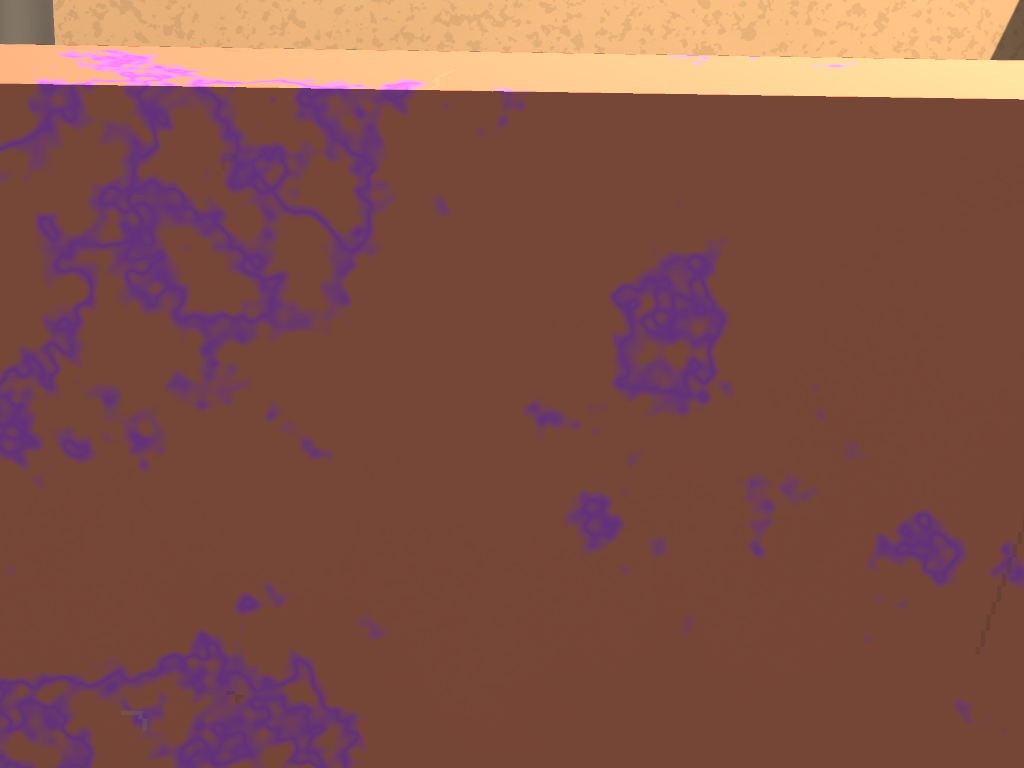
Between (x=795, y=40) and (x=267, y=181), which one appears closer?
(x=267, y=181)

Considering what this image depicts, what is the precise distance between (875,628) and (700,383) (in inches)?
1.37

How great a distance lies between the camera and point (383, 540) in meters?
0.431

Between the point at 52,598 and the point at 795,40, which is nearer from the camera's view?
the point at 52,598

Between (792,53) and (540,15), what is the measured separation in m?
0.086

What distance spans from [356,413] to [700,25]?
0.907 meters

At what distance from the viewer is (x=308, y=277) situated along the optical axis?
422mm

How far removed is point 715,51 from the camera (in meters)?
1.325

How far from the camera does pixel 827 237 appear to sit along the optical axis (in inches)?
16.70

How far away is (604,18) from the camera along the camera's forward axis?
4.340ft

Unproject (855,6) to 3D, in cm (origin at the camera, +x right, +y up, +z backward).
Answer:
(11.5, 12.6, -131.9)

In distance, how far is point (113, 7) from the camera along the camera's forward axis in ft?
4.354

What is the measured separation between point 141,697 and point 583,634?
0.049m

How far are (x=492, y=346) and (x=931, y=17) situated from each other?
91.2cm

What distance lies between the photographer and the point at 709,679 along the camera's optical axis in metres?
0.438

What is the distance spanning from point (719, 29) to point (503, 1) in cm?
7.3

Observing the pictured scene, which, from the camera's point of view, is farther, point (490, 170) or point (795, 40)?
point (795, 40)

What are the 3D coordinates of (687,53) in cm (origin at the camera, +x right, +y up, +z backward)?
(5.9, 11.1, -132.5)

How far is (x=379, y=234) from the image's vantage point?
421 millimetres

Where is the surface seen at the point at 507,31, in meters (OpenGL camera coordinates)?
(-0.002, 0.118, -1.325)

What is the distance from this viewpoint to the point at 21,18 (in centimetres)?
67.6
